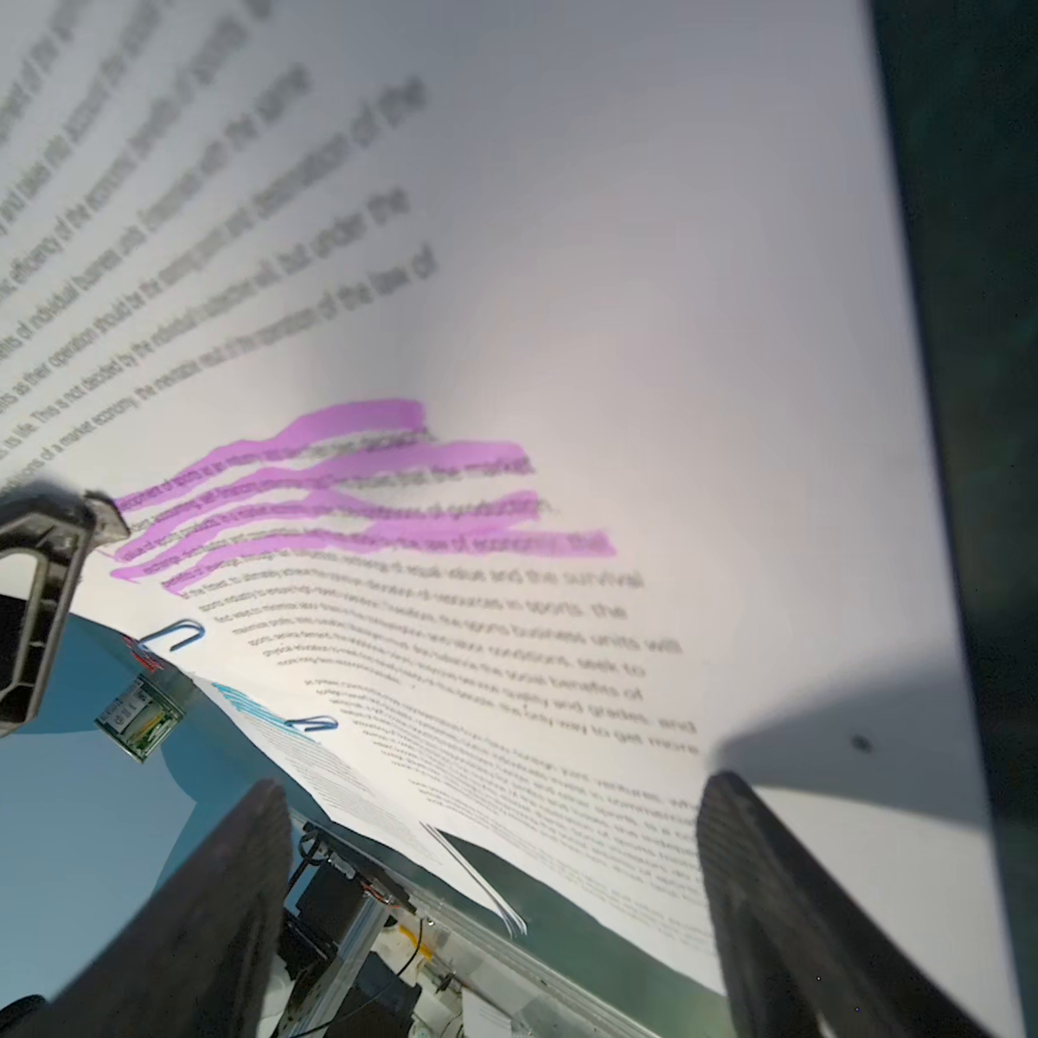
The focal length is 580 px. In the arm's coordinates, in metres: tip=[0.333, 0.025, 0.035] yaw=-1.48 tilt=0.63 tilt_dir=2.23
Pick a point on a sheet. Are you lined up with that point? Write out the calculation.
Sheet: pixel (438, 293)
Spot straight below the gripper: (558, 683)
Gap right in the image ≈ -0.019 m
Gap up in the image ≈ 0.072 m
Image right, in the arm's axes = (cos(yaw), sin(yaw)) = (cos(-1.48), sin(-1.48)) = (0.091, -0.996)
Image up, in the arm's axes = (-sin(yaw), cos(yaw)) = (0.996, 0.091)
Move = gap right * image right + gap up * image up = -0.019 * (0.091, -0.996) + 0.072 * (0.996, 0.091) = (0.070, 0.025) m
Goal = tip + move = (0.333, 0.025) + (0.070, 0.025) = (0.403, 0.050) m
Distance to move = sqrt(0.070^2 + 0.025^2) = 0.074 m
Lined up (within 0.02 m)? 0.074 >= 0.02, so no
